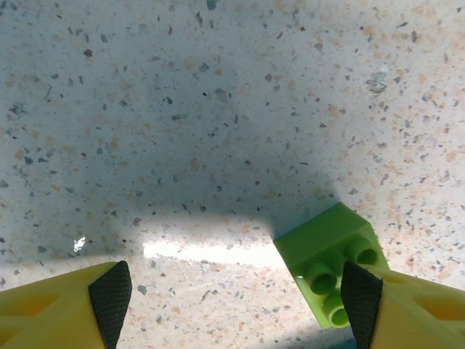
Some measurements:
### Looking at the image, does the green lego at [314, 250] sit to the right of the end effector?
yes

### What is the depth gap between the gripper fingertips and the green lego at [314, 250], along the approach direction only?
0.9 cm

